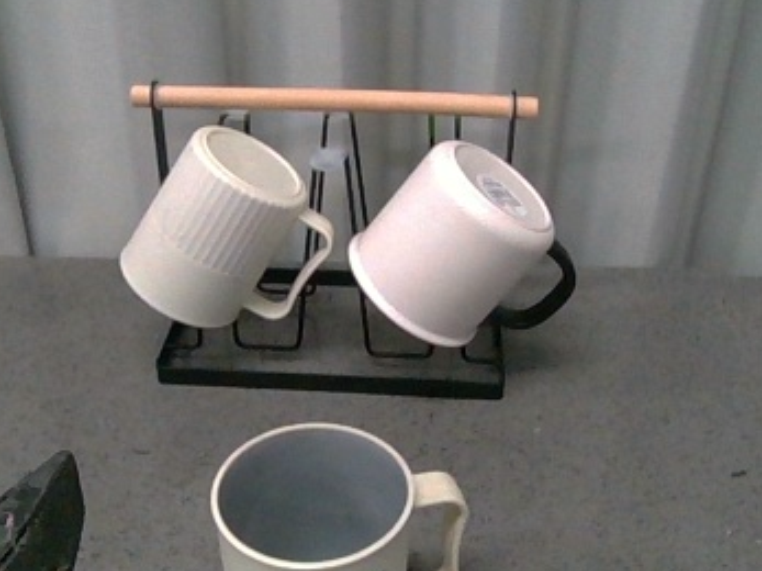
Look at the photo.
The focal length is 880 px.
In order to align with the ribbed white mug located at (315,499), should the arm translate left or right? Reply in plain English.

For the ribbed white mug located at (315,499), it's left.

What's the depth of the ribbed white mug located at (315,499) in this frame (inches)? Reply in plain English.

16.4 inches or so.

How much up or down, in tool terms, separates the jaws' aim from the ribbed white mug located at (315,499) (inches)? Reply in plain English.

It's 9.1 inches down.

